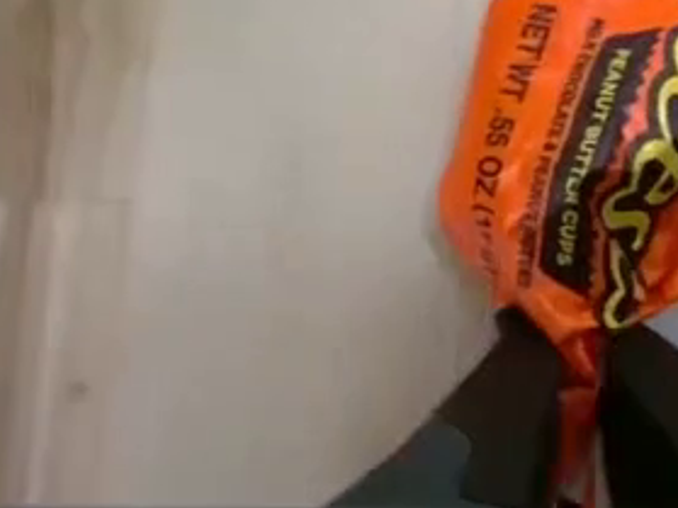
more remote of the spot at pixel column 611, row 117 and the spot at pixel column 302, row 329 = the spot at pixel column 302, row 329
estimated 3D distance, the spot at pixel column 302, row 329 to the spot at pixel column 611, row 117 = 5.1cm
farther of the spot at pixel column 78, row 314 and the spot at pixel column 521, row 98 = the spot at pixel column 78, row 314
the spot at pixel column 30, row 161 z-depth = 11.8cm
the spot at pixel column 450, row 190 depth value = 10.1cm
